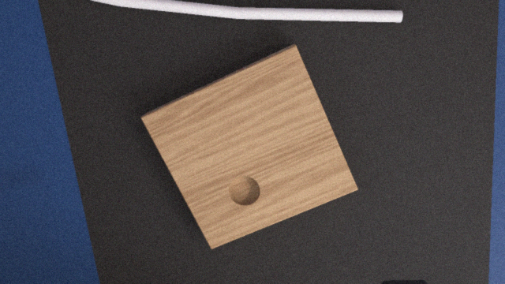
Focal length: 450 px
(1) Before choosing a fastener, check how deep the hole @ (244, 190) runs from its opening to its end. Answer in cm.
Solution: 0.5
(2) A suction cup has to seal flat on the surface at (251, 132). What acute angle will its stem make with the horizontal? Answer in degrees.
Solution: 90
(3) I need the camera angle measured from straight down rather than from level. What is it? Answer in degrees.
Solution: 15
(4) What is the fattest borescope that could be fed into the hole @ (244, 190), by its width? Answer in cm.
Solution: 1.6
